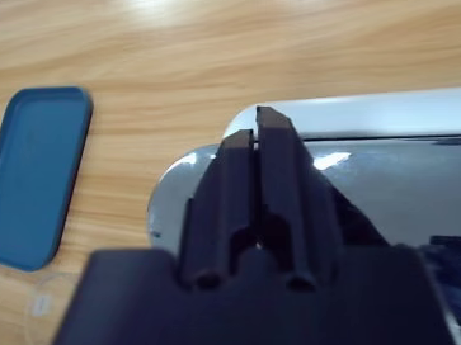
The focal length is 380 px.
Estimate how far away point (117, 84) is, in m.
0.451
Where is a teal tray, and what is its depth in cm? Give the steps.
Pixel: (36, 171)
Endpoints: (8, 265), (53, 88)
Apparent span = sqrt((53 - 8)^2 + (265 - 88)^2) = 183 px
Physical span ≈ 22.9 cm
Distance from the camera = focal length * physical span / apparent span = 380 * 22.9 / 183 = 47.6 cm
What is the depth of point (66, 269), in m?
0.421
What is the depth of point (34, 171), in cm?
47.5
